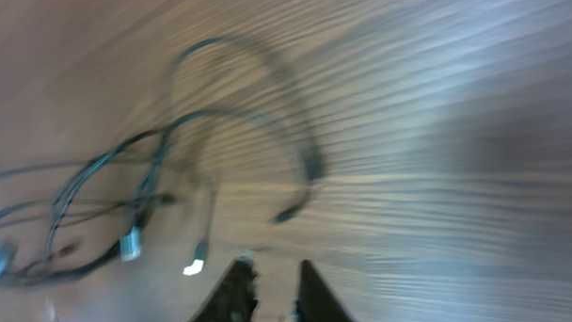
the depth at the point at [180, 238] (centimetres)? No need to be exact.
roughly 42 centimetres
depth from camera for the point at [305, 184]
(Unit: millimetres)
roughly 290 millimetres
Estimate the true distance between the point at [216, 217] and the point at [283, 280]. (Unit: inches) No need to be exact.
roughly 4 inches
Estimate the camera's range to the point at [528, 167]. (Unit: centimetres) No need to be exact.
roughly 20 centimetres
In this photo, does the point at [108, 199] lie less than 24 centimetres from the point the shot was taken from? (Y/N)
N
